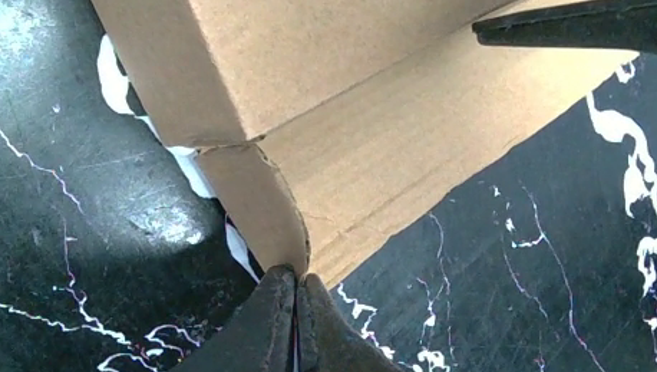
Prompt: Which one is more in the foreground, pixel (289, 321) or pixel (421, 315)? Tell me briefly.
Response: Pixel (289, 321).

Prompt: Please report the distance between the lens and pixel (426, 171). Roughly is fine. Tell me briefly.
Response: 189 mm.

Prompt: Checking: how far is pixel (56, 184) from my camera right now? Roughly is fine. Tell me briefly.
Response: 138 mm or so.

